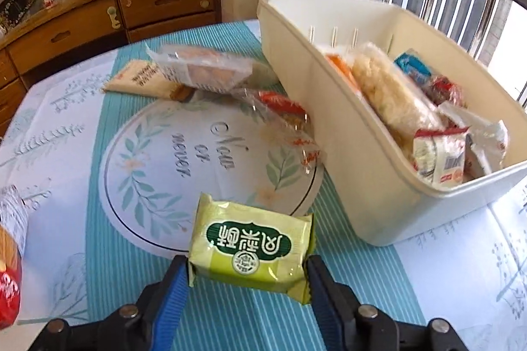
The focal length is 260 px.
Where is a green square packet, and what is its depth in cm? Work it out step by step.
Pixel: (251, 244)
Endpoints: (191, 238), (306, 259)
Span in the image = √((306 - 191)² + (259 - 238)²) = 117 px
Actual span ≈ 5.3 cm
Distance from the camera = focal length · actual span / span in the image = 260 · 5.3 / 117 = 11.8 cm
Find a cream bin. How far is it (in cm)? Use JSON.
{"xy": [353, 138], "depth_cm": 14.9}
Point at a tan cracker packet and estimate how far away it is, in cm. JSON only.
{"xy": [140, 82], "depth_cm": 27.7}
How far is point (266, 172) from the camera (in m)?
0.215
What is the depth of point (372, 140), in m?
0.127
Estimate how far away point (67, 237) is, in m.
0.182
